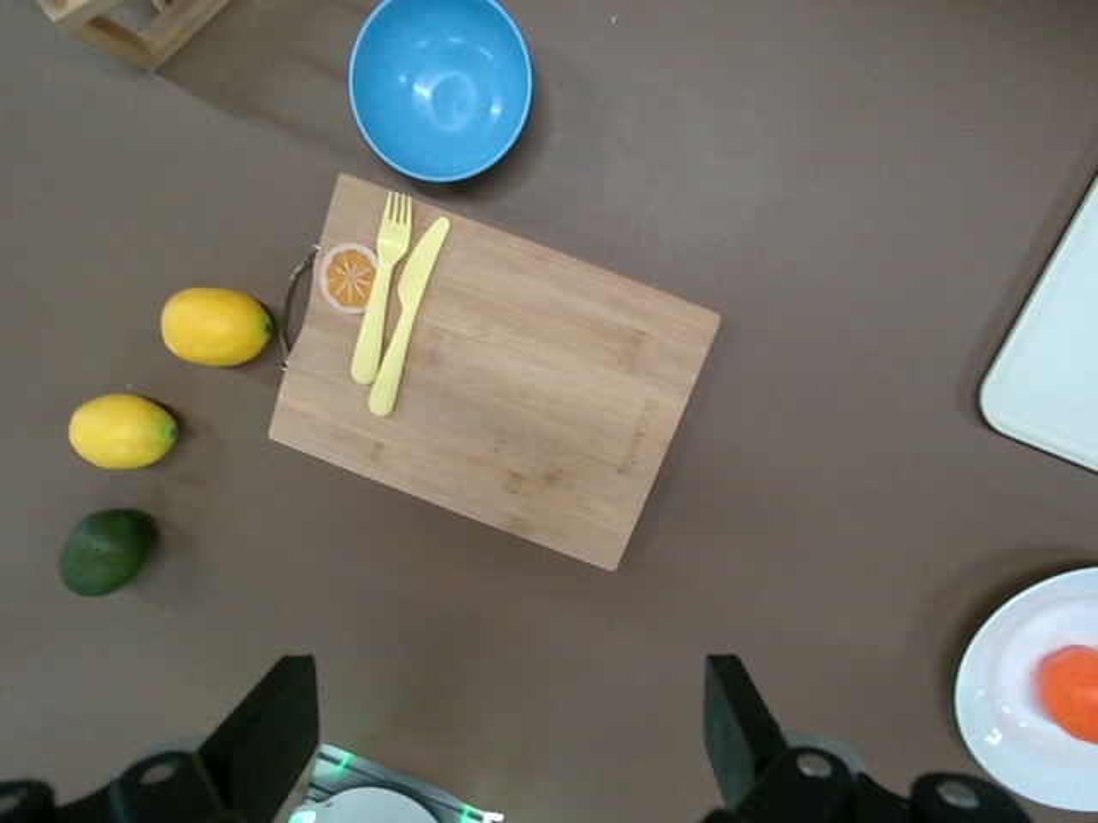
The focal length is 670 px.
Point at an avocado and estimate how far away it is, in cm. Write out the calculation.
Position in the image: (105, 551)
Edge pixels: (79, 524), (133, 578)
Apparent span = sqrt((133 - 79)^2 + (578 - 524)^2) = 76 px
Actual span ≈ 6.6 cm
Distance = focal length * actual span / apparent span = 670 * 6.6 / 76 = 58.2 cm
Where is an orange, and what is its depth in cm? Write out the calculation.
Position in the image: (1074, 691)
Edge pixels: (1066, 648), (1066, 731)
Apparent span = 731 - 648 = 83 px
Actual span ≈ 6.5 cm
Distance = focal length * actual span / apparent span = 670 * 6.5 / 83 = 52.5 cm
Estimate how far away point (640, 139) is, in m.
0.521
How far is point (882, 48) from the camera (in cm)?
49.4
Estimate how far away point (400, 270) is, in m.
0.543
